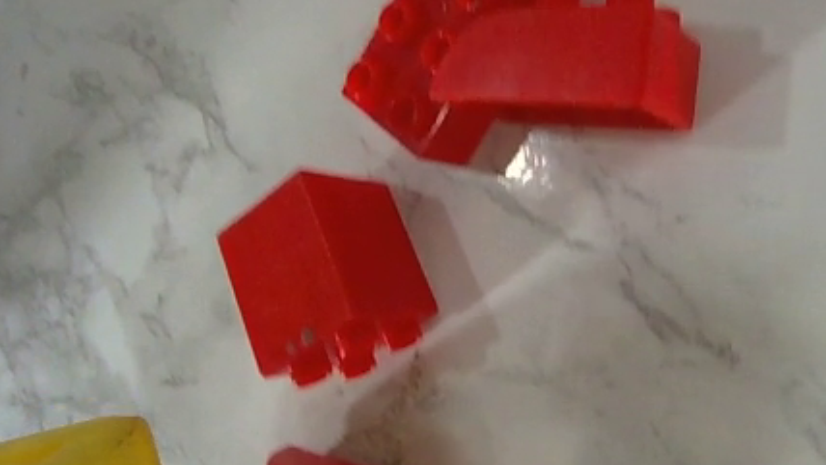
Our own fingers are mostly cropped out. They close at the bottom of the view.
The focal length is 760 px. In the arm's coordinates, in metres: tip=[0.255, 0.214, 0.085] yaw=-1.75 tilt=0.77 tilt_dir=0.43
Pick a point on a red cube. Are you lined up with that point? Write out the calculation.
Red cube: at (323, 267)
Spot straight below the gripper: (704, 401)
Gap right in the picture ≈ -0.076 m
Gap up in the picture ≈ 0.027 m
Picture right, in the arm's axes = (cos(yaw), sin(yaw)) = (cos(-1.75), sin(-1.75)) = (-0.178, -0.984)
Picture up, in the arm's axes = (-sin(yaw), cos(yaw)) = (0.984, -0.178)
Move = gap right × picture right + gap up × picture up = -0.076 × (-0.178, -0.984) + 0.027 × (0.984, -0.178) = (0.040, 0.070) m
Target = tip + move = (0.255, 0.214) + (0.040, 0.070) = (0.295, 0.284) m
Distance to move = √(0.040² + 0.070²) = 0.081 m
Lined up (within 0.02 m)? 0.081 ≥ 0.02, so no
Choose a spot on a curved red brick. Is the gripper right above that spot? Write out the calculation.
Curved red brick: at (568, 64)
Spot straight below the gripper: (704, 401)
Gap right in the picture ≈ -0.015 m
Gap up in the picture ≈ 0.063 m
Picture right, in the arm's axes = (cos(yaw), sin(yaw)) = (cos(-1.75), sin(-1.75)) = (-0.178, -0.984)
Picture up, in the arm's axes = (-sin(yaw), cos(yaw)) = (0.984, -0.178)
Move = gap right × picture right + gap up × picture up = -0.015 × (-0.178, -0.984) + 0.063 × (0.984, -0.178) = (0.065, 0.004) m
Target = tip + move = (0.255, 0.214) + (0.065, 0.004) = (0.320, 0.218) m
Distance to move = √(0.065² + 0.004²) = 0.065 m
Lined up (within 0.02 m)? 0.065 ≥ 0.02, so no
